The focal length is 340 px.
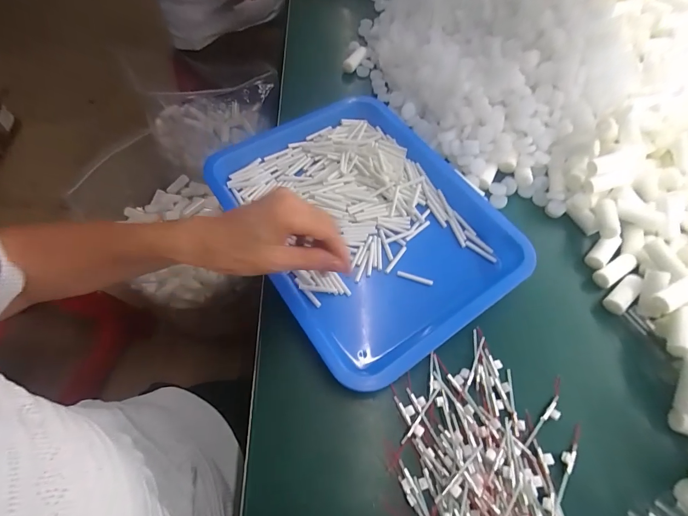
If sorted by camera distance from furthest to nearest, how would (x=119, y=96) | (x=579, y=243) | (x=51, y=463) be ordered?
(x=119, y=96) > (x=579, y=243) > (x=51, y=463)

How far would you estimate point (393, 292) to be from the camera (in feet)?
1.230

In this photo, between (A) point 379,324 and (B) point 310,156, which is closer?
(A) point 379,324

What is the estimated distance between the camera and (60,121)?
5.247 feet

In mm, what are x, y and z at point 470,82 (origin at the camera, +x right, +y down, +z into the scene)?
(168, -233, 455)

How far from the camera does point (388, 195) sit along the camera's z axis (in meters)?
0.420

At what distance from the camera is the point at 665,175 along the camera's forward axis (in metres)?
0.456

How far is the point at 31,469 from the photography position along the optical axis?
18.4cm

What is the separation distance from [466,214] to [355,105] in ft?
0.705

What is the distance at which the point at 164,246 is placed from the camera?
27.1 cm

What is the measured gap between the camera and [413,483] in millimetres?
287

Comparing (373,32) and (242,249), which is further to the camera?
(373,32)

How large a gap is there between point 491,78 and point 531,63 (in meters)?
0.058

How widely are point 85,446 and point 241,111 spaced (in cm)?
89.3

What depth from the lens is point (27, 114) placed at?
5.136 feet

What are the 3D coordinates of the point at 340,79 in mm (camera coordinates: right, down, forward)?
(-5, -297, 569)

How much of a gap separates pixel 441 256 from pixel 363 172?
14.2 centimetres

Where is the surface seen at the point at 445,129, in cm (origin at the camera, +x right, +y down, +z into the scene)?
(13.8, -17.4, 46.5)

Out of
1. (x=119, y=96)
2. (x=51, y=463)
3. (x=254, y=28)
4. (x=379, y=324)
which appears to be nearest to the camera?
(x=51, y=463)

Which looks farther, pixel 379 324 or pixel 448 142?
pixel 448 142

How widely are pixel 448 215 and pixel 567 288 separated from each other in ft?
0.546

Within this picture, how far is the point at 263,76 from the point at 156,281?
1.708 ft

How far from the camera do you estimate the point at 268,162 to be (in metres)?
0.443
